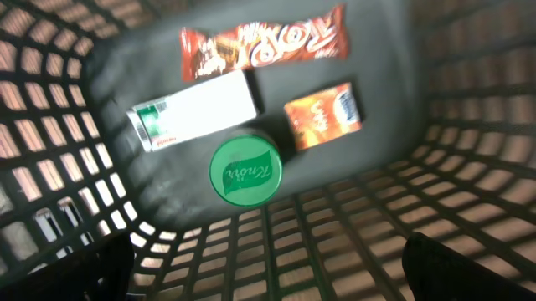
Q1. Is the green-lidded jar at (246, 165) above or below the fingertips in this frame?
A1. Above.

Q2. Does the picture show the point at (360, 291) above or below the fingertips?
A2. Below.

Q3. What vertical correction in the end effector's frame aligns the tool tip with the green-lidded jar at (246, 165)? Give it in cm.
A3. 4.4 cm down.

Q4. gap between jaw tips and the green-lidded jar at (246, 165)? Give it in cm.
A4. Roughly 14.5 cm.

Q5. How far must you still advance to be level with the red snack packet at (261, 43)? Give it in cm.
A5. Roughly 22.8 cm.

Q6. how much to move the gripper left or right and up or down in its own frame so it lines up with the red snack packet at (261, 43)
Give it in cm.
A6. 0.8 cm left / 4.9 cm up.

